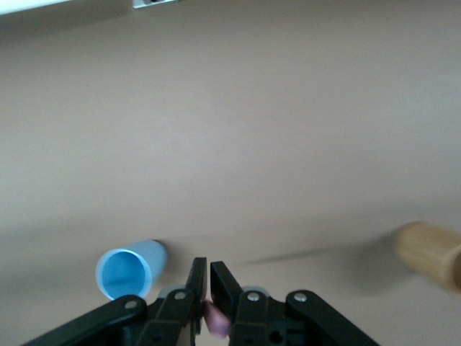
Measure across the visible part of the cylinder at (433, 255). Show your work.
Real size ~ 7.2 cm
Endpoints: (424, 274), (447, 228)
Size in the image = sqrt((447 - 424)**2 + (274 - 228)**2) = 51 px
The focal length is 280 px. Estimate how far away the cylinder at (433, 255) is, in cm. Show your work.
Distance from the camera = focal length * real size / size in the image = 280 * 7.2 / 51 = 39.5 cm
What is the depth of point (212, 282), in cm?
14.5
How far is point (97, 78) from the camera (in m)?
0.505
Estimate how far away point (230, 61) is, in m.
0.478
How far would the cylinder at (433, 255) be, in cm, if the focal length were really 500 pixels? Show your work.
Distance from the camera = focal length * real size / size in the image = 500 * 7.2 / 51 = 70.6 cm
